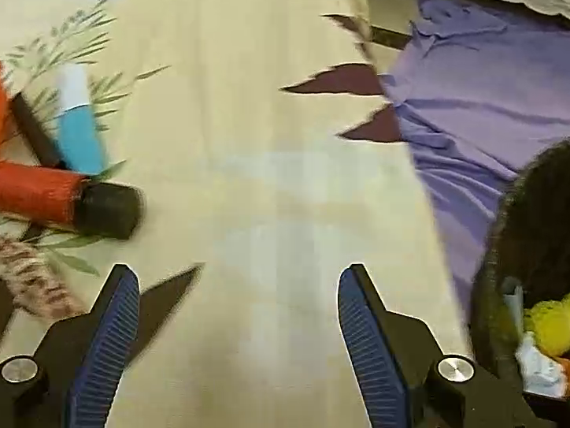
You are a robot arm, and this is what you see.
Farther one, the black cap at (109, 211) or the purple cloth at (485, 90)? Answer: the purple cloth
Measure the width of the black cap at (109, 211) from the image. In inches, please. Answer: 1.0 inches
